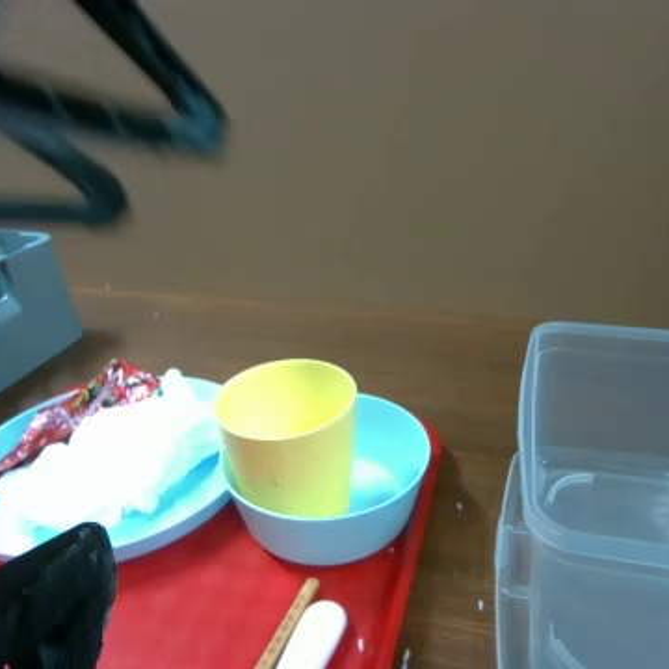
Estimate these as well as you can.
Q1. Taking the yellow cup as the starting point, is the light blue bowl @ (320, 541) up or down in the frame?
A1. down

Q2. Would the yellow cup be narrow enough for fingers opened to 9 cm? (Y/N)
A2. Y

